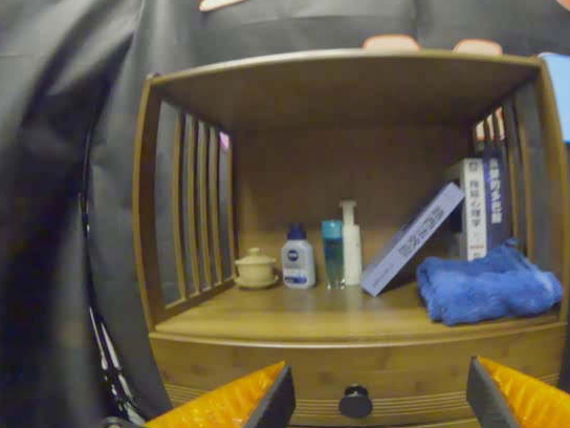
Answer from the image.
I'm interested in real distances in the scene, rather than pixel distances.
Q: Any idea how far point [285, 317] is from point [310, 77]? Tell me briefly.
A: 39.5 cm or so.
Q: Range to point [285, 317]? Tell me briefly.
A: Its depth is about 46.7 cm.
Q: Report the depth value at point [310, 77]. Tell me briefly.
A: Approximately 46.8 cm.
Q: Please report the distance between the lens and point [212, 210]. Tell me briefly.
A: I'd estimate 69.5 cm.
Q: If you measured from the camera, would point [284, 170] or point [239, 108] be closer? Tell me briefly.
A: Point [239, 108] is the nearer one.
Q: does point [443, 194] exceed 32 cm in distance from the camera
True or false?
A: True
Q: Between point [284, 170] and point [241, 197], how far is it? Tell me briefly.
A: I'd say 12.0 cm.
Q: What's the camera depth reading for point [241, 197]? Tell me briefly.
A: 78.3 cm, roughly.
